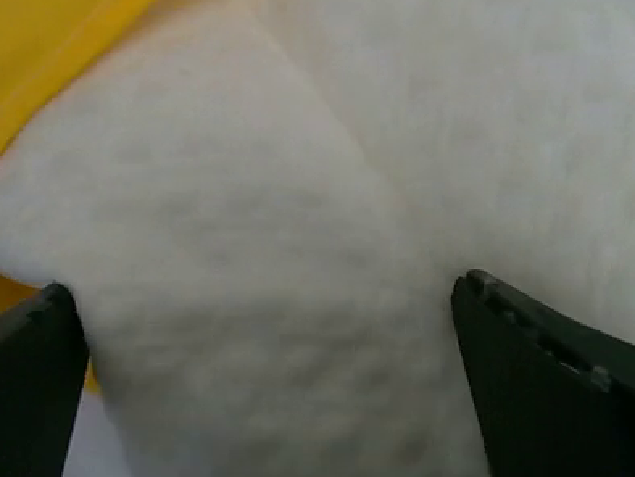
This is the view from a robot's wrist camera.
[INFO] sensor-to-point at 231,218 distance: 145mm.
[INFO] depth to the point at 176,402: 138mm.
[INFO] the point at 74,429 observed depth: 249mm.
